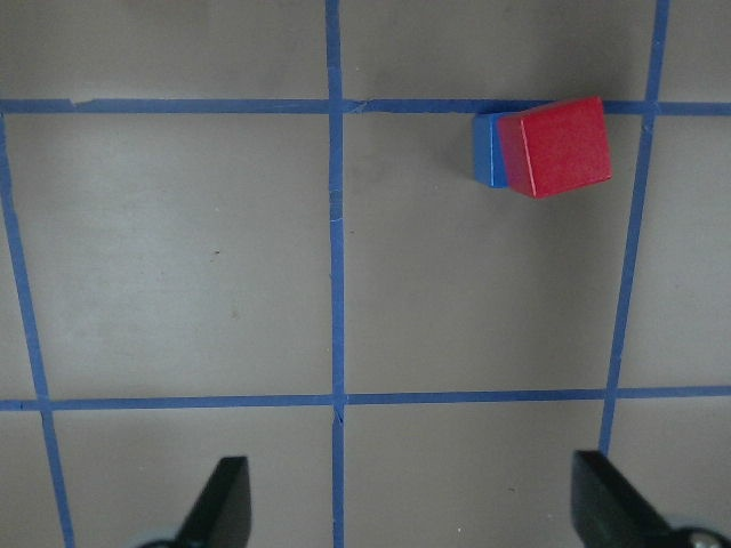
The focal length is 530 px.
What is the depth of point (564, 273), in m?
0.434
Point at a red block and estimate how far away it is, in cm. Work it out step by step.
Pixel: (554, 143)
Edges: (503, 159), (606, 138)
Size in the image = sqrt((606 - 503)^2 + (159 - 138)^2) = 105 px
Physical size ≈ 6.2 cm
Depth = focal length * physical size / size in the image = 530 * 6.2 / 105 = 31.3 cm
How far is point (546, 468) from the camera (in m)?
0.487
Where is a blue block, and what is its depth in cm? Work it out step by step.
Pixel: (486, 142)
Edges: (491, 114), (491, 186)
Size in the image = 186 - 114 = 72 px
Physical size ≈ 4.7 cm
Depth = focal length * physical size / size in the image = 530 * 4.7 / 72 = 34.6 cm
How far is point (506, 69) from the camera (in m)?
0.387
